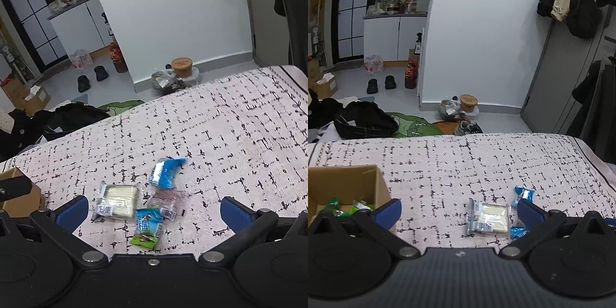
[request] the depth at the spot at pixel (4, 48)? Give it in m.
[reply] 2.064 meters.
[request] the depth at the spot at pixel (202, 64)? Give it in m.
[reply] 1.323 meters.
[request] the depth at the blue-green pack at (147, 228)? Give it in m.
[reply] 0.255 meters.
[request] the depth at the blue pack at (166, 171)? Give it in m.
[reply] 0.297 meters.
[request] the depth at the spot at pixel (76, 134)? Give it in m.
[reply] 0.480 meters.
